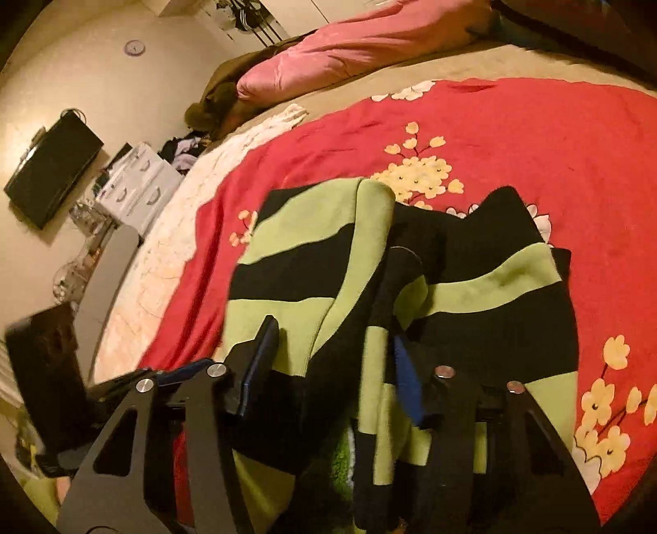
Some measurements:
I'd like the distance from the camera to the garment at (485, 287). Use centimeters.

10.9

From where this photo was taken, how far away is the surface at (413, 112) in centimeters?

27.1

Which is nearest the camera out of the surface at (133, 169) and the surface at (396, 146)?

surface at (396, 146)

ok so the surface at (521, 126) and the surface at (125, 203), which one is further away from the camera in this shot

surface at (125, 203)

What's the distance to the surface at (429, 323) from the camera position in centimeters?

11.8

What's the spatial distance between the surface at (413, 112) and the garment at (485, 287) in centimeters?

26.3

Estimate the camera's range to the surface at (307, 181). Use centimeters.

30.7

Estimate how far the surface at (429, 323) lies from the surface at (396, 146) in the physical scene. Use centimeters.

21.2

